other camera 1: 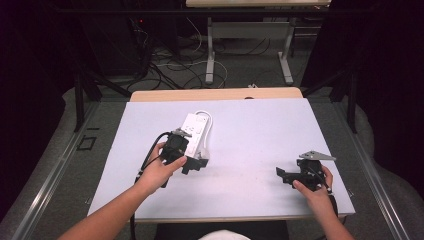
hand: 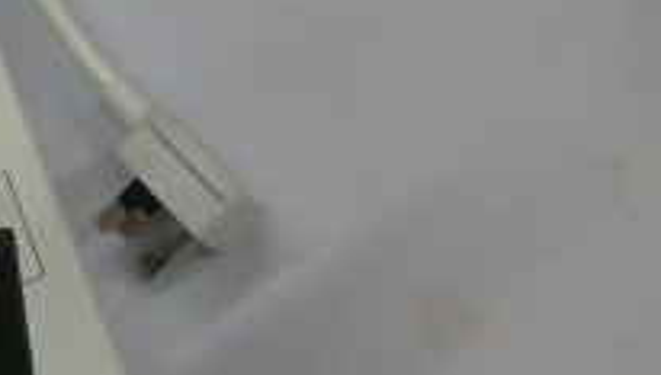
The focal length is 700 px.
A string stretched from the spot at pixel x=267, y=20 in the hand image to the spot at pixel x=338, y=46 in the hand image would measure 25 millimetres.
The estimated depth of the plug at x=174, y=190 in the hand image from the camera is 168 millimetres.
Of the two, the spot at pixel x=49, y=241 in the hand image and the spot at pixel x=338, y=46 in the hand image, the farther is the spot at pixel x=338, y=46 in the hand image.
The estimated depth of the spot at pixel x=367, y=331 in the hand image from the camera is 196 millimetres.
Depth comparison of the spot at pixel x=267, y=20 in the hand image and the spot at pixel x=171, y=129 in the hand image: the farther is the spot at pixel x=267, y=20 in the hand image.
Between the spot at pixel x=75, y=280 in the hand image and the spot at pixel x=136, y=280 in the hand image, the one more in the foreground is the spot at pixel x=75, y=280 in the hand image.
